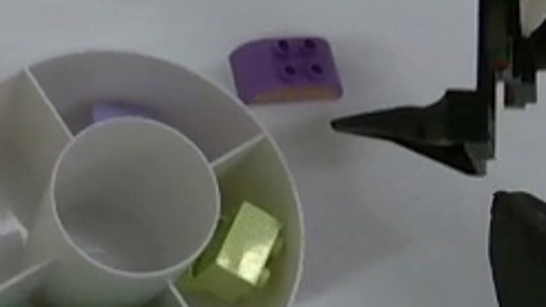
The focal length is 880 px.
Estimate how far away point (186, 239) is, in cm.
33.1
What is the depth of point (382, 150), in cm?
50.8
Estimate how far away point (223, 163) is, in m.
0.363
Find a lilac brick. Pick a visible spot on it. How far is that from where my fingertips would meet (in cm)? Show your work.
Where the fingertips would meet: at (224, 212), depth ~ 14.9 cm
Lilac brick: at (275, 70), depth ~ 48.2 cm
Forward = object depth - fingertip depth = 48.2 - 14.9 = 33.3 cm
Right of the fingertips ~ 1.5 cm
Down from the fingertips ~ -4.2 cm
Distance = sqrt(forward**2 + right**2 + down**2) = sqrt(33.3**2 + 1.5**2 + (-4.2)**2) = 33.6 cm
